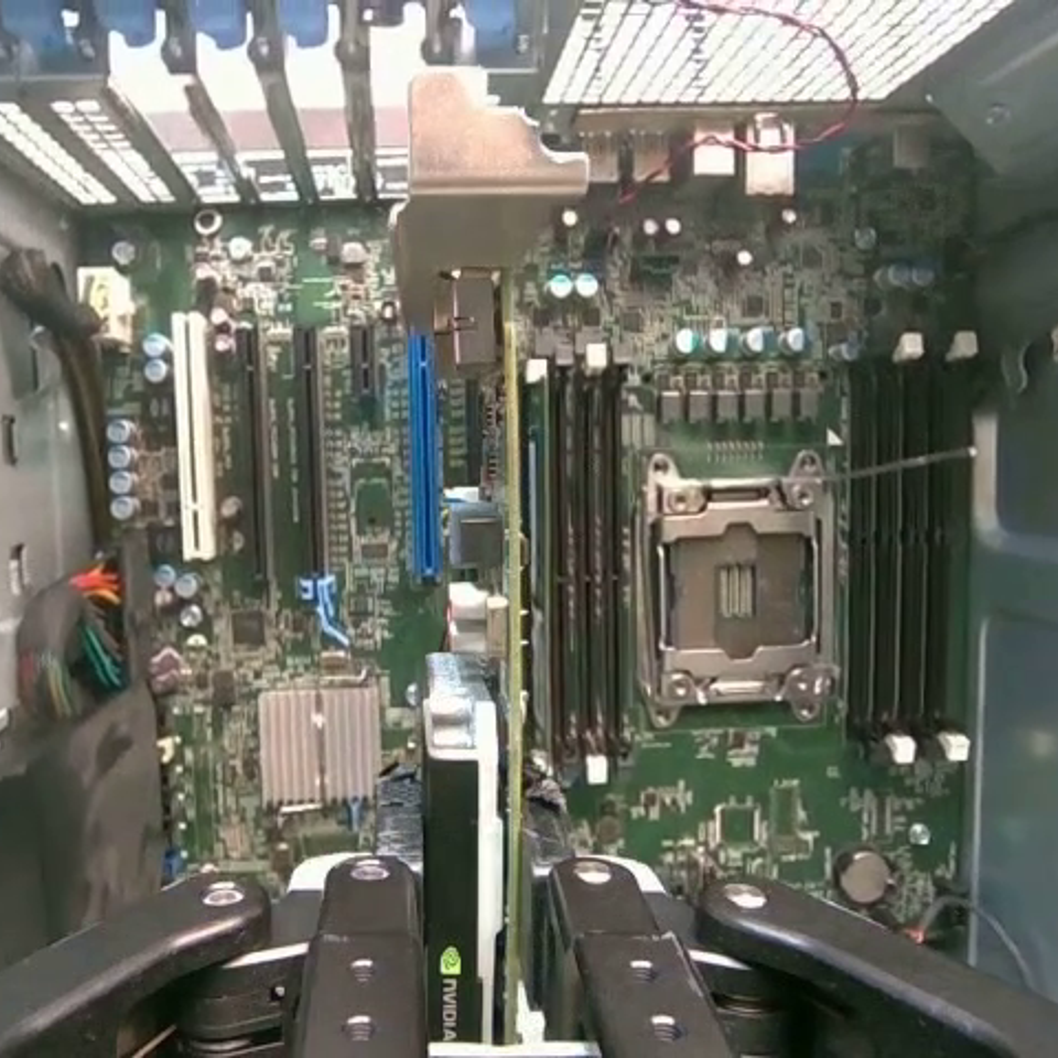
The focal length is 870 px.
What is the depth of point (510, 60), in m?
0.205
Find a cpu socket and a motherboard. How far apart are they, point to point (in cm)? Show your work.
Cpu socket: pixel (737, 563), depth ≈ 32.3 cm
Motherboard: pixel (746, 386), depth ≈ 31.9 cm
Offset in the image plane ≈ 6.5 cm
Depth offset = 32.3 − 31.9 = 0.4 cm
Distance = √(offset in the image plane² + depth offset²) = √(6.5² + 0.4²) = 6.5 cm
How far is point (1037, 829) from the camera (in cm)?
29.9
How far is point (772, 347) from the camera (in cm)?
31.9
